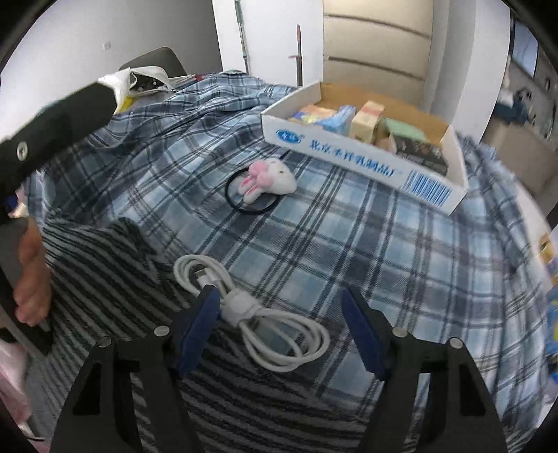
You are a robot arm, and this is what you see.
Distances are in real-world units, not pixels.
- distance between the spot at (332, 367) and the spot at (142, 217): 0.223 metres
- the spot at (249, 238) depth from viewpoint: 0.175 metres
- the spot at (413, 272) depth (from camera): 0.148 metres
- lens-to-spot at (427, 178) distance: 0.167 metres
